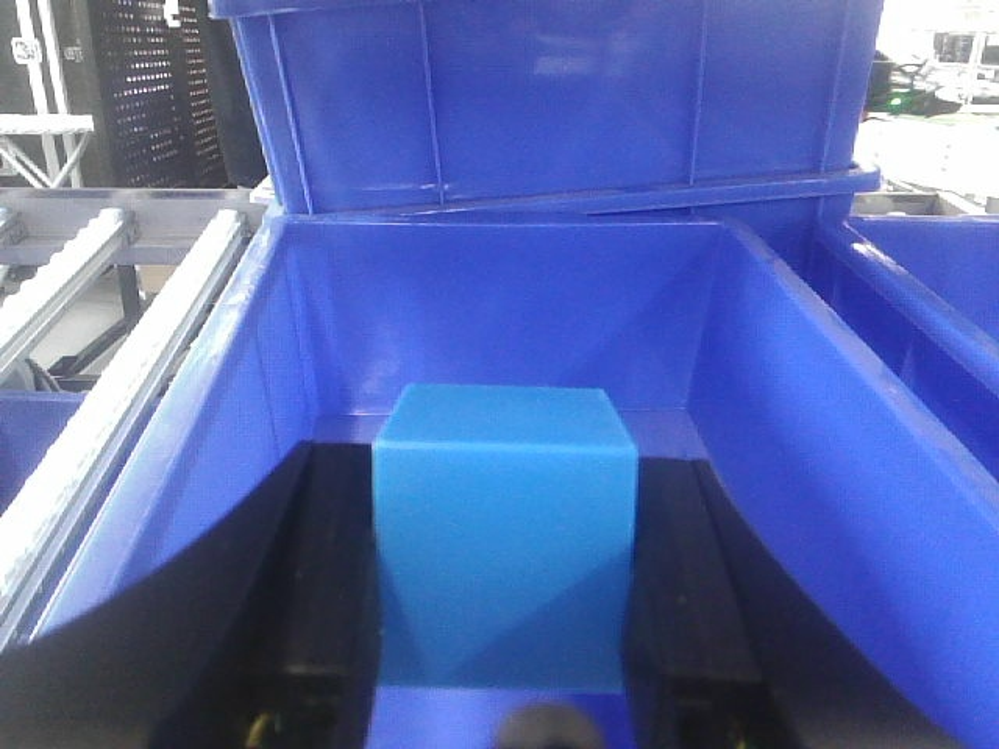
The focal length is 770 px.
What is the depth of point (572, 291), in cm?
58.0
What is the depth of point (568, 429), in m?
0.104
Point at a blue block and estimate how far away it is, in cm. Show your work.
Position in the image: (504, 484)
Edges: (498, 686), (507, 388)
Size in pixels = sqrt((507 - 498)^2 + (686 - 388)^2) = 298 px
Actual size ≈ 4.2 cm
Distance from the camera = focal length * actual size / size in pixels = 770 * 4.2 / 298 = 10.9 cm
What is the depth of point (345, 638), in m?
0.079
